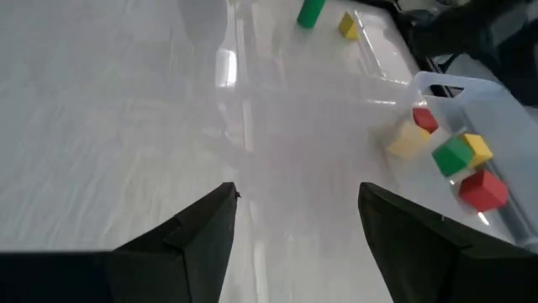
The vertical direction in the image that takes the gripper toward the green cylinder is up.
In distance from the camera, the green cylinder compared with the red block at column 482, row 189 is farther.
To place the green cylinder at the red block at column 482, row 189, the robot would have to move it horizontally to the right in the image.
